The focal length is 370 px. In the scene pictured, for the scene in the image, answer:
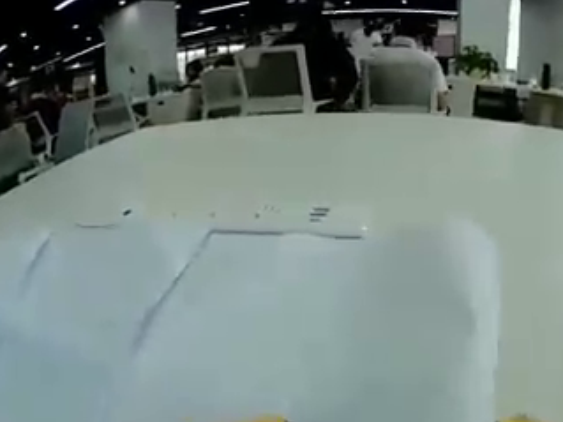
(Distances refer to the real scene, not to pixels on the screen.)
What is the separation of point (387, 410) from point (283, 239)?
6.20 inches

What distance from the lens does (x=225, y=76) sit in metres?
3.364

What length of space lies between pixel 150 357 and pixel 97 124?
11.591ft

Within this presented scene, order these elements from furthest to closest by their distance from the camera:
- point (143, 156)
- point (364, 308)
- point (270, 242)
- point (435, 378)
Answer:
point (143, 156)
point (270, 242)
point (364, 308)
point (435, 378)

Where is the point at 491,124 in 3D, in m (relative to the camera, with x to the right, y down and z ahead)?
(0.405, -0.187, 0.644)

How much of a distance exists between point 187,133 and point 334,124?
32.2cm

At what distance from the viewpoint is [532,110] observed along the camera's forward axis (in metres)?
2.687

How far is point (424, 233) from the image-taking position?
24.4 cm

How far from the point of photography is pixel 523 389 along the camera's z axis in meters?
0.110

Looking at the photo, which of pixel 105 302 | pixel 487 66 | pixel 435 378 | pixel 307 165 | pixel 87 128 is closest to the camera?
pixel 435 378

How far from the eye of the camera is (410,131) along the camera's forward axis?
22.99 inches

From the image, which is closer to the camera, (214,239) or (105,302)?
(105,302)

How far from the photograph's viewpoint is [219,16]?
5887 millimetres

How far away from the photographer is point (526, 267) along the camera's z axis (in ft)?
0.614

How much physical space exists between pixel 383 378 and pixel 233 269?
0.409ft

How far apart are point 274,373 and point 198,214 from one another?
0.676 feet

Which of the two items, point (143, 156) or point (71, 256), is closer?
point (71, 256)

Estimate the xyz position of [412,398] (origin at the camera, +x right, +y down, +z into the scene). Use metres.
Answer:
(0.046, 0.071, 0.121)

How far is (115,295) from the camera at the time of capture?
0.727 ft

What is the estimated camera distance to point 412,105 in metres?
2.058

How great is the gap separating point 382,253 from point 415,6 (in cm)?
618.9

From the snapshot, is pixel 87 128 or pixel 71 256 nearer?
pixel 71 256

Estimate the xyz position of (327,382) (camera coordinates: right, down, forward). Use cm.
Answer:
(1.6, 6.8, 13.7)
